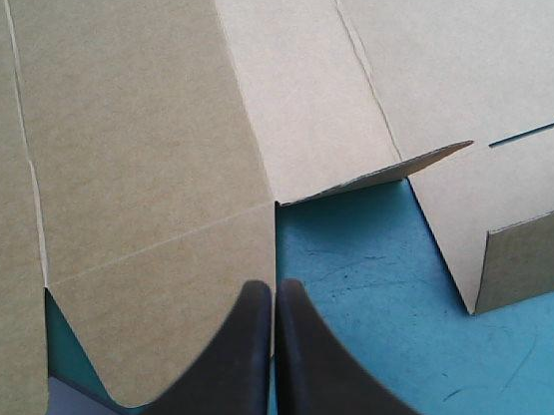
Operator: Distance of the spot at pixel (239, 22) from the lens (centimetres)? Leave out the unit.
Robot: 40.1
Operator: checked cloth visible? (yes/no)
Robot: no
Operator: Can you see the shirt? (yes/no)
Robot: no
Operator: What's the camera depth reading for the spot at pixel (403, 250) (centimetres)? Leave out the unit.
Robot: 34.5
